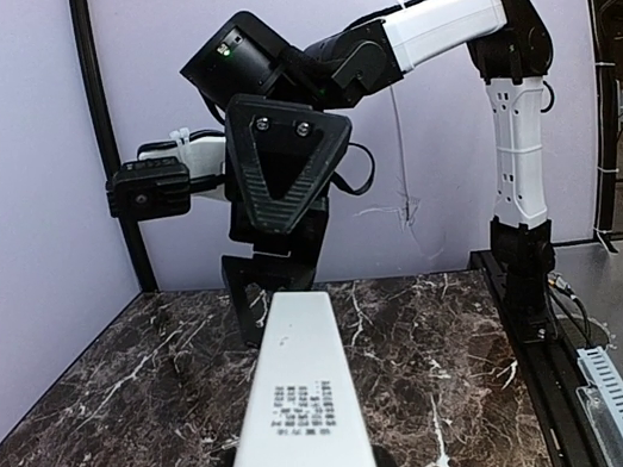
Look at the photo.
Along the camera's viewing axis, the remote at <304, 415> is 0.088 metres out.
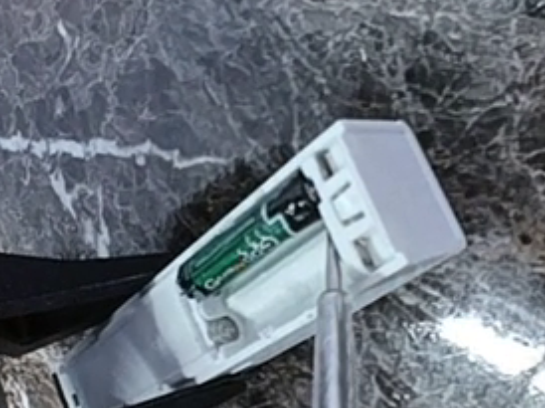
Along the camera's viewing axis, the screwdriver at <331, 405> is 0.103 metres out.
